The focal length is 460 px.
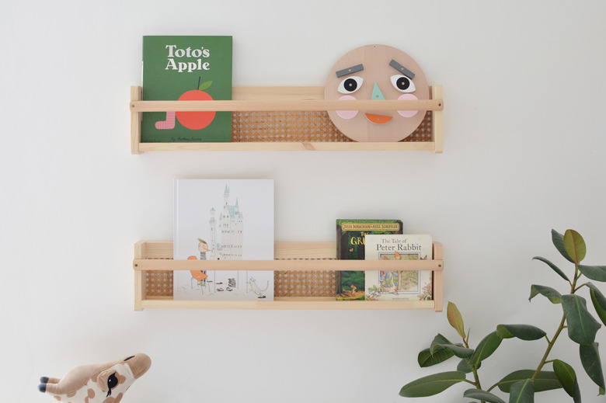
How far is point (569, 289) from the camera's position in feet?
4.52

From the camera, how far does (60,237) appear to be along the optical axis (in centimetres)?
138

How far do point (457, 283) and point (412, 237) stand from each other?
0.22 m

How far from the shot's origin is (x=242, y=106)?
1278 mm

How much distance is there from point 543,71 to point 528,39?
10 centimetres

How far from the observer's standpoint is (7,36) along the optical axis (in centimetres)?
136

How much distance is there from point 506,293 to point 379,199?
0.48m

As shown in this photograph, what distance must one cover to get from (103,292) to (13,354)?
1.08ft

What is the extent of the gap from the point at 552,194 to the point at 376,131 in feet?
1.86

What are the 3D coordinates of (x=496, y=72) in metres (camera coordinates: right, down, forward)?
(0.57, -0.38, 1.37)

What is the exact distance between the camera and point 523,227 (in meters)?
1.38

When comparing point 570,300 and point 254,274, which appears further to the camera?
point 254,274

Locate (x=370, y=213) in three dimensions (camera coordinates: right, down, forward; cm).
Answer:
(20, 3, 138)

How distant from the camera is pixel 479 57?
1363 mm

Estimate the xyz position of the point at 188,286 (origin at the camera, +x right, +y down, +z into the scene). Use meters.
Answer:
(-0.33, 0.25, 1.34)

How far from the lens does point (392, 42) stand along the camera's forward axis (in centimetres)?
136

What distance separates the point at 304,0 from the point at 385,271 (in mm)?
828

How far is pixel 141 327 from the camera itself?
138cm

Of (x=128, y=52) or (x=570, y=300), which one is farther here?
(x=128, y=52)

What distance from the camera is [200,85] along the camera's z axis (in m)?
1.33
